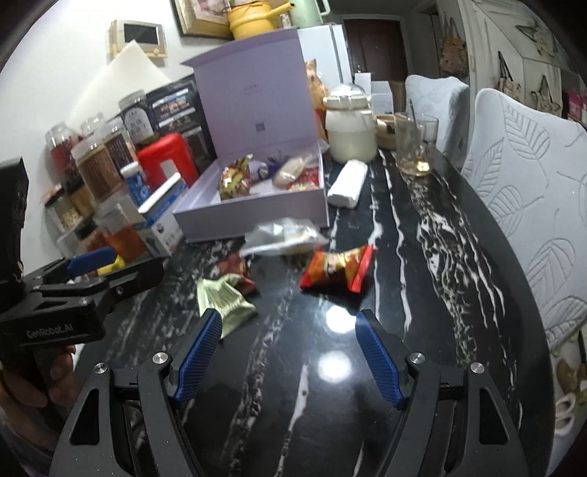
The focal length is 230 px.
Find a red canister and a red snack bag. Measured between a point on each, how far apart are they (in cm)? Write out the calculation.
Red canister: at (170, 148), depth ≈ 33.3 cm
Red snack bag: at (347, 267), depth ≈ 19.5 cm
Offset across the image ≈ 33.0 cm
Depth offset = 33.3 - 19.5 = 13.8 cm
Straight-line distance = √(offset across the image² + depth offset²) = √(33.0² + 13.8²) = 35.8 cm
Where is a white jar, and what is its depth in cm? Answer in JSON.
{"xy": [349, 116], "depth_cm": 34.2}
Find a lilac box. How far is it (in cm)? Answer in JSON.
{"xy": [251, 83], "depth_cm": 34.7}
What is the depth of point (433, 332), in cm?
16.2
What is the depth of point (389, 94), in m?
0.626
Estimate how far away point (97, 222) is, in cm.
25.5
